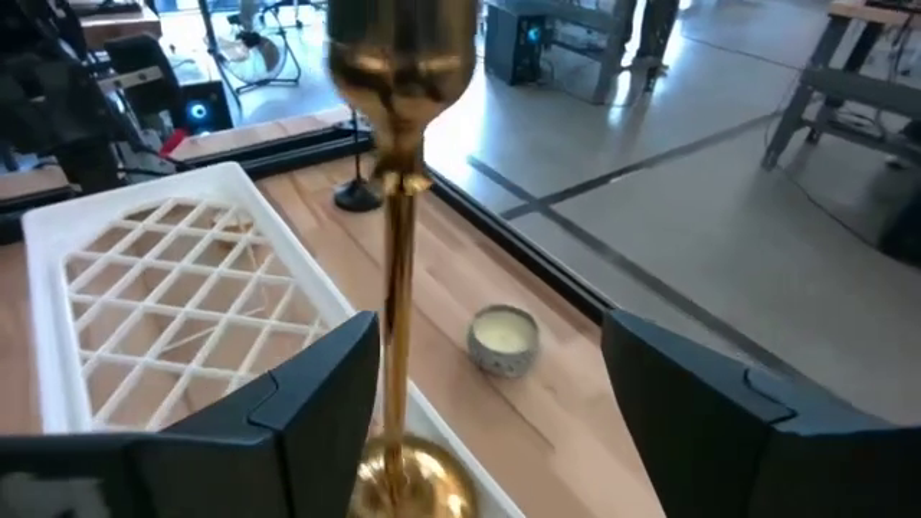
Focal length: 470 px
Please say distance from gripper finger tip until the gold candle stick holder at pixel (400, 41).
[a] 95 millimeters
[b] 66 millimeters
b
